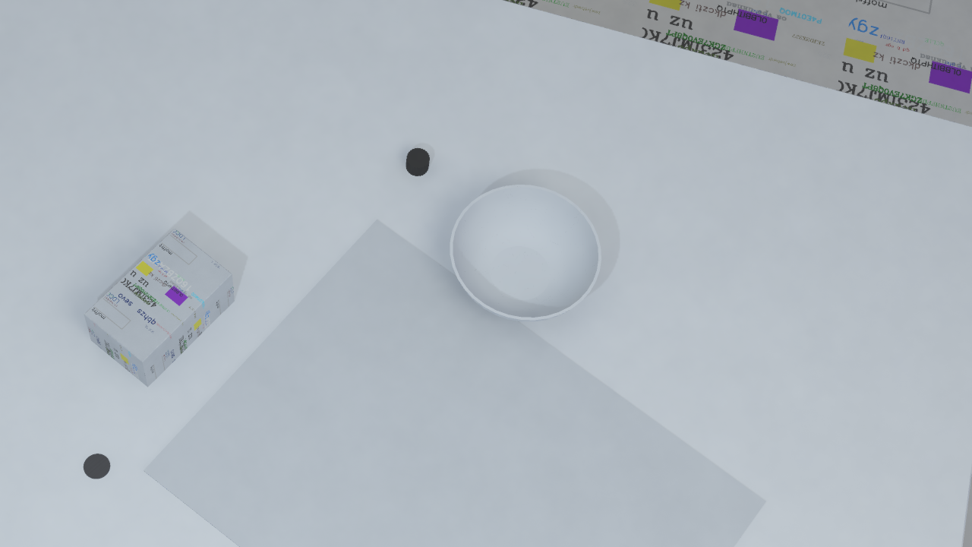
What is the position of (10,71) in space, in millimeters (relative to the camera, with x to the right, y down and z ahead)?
(-514, -218, 1806)

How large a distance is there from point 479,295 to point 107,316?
0.374m

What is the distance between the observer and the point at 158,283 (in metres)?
1.641

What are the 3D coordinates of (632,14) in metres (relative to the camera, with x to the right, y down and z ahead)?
(0.263, -0.464, 2.990)

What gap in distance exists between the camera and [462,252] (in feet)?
5.669

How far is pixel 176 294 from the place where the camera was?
163.8 cm

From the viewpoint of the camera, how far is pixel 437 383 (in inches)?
66.50

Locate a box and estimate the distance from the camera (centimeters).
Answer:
(160, 307), 163.0 centimeters

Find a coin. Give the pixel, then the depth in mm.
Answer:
[96, 466], 1615 mm

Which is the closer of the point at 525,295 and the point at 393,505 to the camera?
the point at 393,505

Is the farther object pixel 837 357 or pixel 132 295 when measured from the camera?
pixel 837 357

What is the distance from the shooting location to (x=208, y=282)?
164.7 centimetres

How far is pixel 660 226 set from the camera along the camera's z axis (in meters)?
1.798

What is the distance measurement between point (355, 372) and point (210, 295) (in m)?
0.165

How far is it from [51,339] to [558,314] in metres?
0.508

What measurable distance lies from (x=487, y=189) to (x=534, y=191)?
74 millimetres

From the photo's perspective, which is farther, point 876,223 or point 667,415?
point 876,223

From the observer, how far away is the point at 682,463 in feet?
5.498

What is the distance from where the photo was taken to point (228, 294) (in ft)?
5.522
